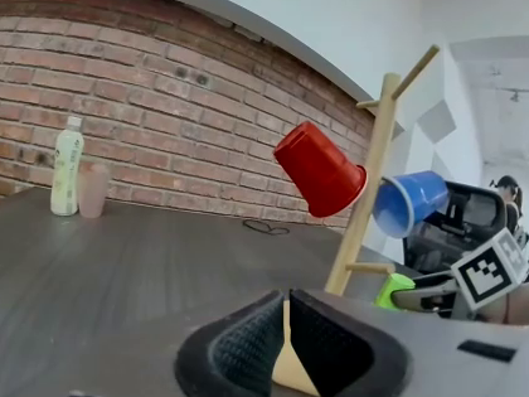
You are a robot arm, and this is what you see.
What's the actual width across the red cup at pixel column 329, row 183, in cm?
Around 5.1 cm, I'd say.
What's the biggest dimension of the red cup at pixel column 329, row 183, in cm?
Roughly 8.2 cm.
